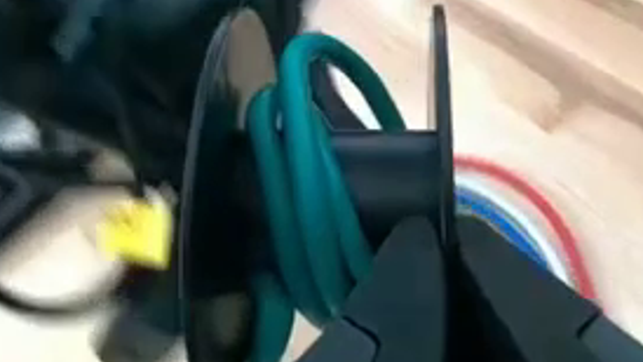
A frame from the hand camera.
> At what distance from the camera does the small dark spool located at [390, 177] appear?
4.5 inches
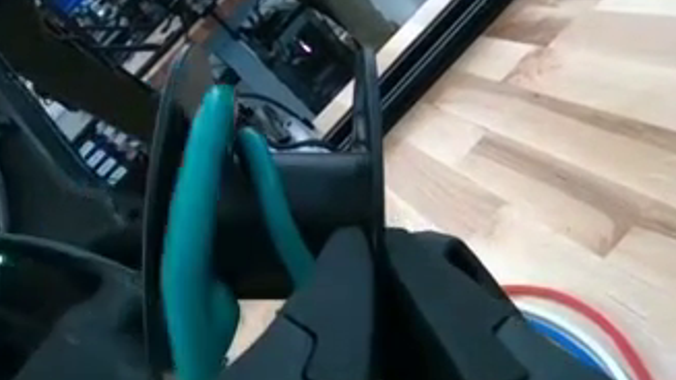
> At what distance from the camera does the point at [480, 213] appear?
18.7 inches
